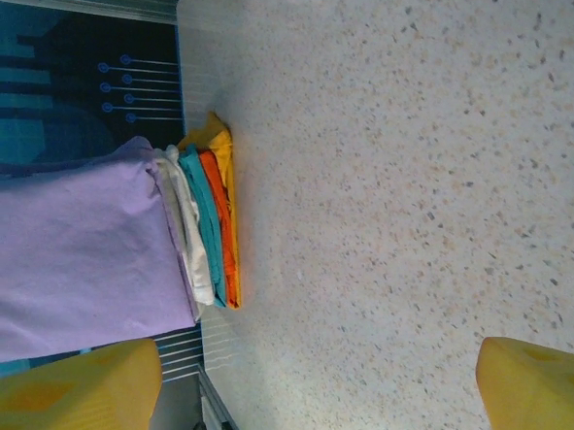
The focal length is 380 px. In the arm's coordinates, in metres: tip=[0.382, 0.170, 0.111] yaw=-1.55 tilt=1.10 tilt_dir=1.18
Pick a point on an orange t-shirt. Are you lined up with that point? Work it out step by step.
Orange t-shirt: pixel (208, 159)
Where the gripper would land if lowered vertically: (552, 293)
Error right in the picture ≈ -0.384 m
Error up in the picture ≈ 0.068 m
Picture right, in the arm's axes = (cos(yaw), sin(yaw)) = (cos(-1.55), sin(-1.55)) = (0.021, -1.000)
Picture up, in the arm's axes = (-sin(yaw), cos(yaw)) = (1.000, 0.021)
Move = error right * picture right + error up * picture up = -0.384 * (0.021, -1.000) + 0.068 * (1.000, 0.021) = (0.060, 0.385) m
New position = tip + move = (0.382, 0.170) + (0.060, 0.385) = (0.442, 0.555) m
Length of the move = sqrt(0.060^2 + 0.385^2) = 0.390 m
Lined up (within 0.02 m)? 0.390 >= 0.02, so no
